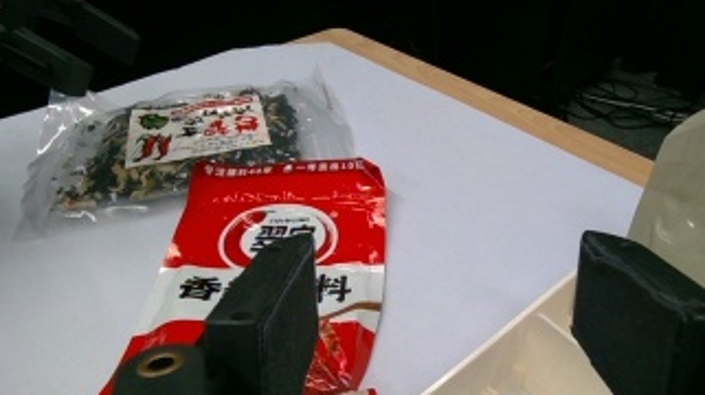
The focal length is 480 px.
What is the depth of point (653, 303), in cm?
7.4
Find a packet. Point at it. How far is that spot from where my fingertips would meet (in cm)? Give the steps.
Where the fingertips would meet: pixel (443, 260), depth ~ 11.2 cm
Packet: pixel (117, 159), depth ~ 40.4 cm
Ahead = object depth - fingertip depth = 40.4 - 11.2 = 29.2 cm
Right of the fingertips ~ -25.4 cm
Down from the fingertips ~ -6.9 cm
Straight-line distance = sqrt(ahead**2 + right**2 + down**2) = sqrt(29.2**2 + (-25.4)**2 + (-6.9)**2) = 39.3 cm
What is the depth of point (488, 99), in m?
0.55
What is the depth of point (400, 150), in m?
0.45
